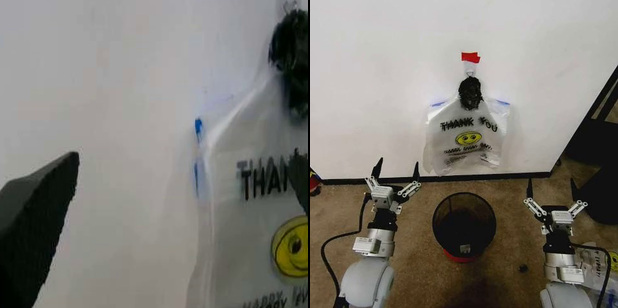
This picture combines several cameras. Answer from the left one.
The bag located at (286, 243) is at a depth of 0.373 m.
Point (76, 56) is at a depth of 0.371 m.
Point (158, 3) is at a depth of 0.375 m.
Point (231, 290) is at a depth of 0.341 m.
Point (87, 3) is at a depth of 0.366 m.
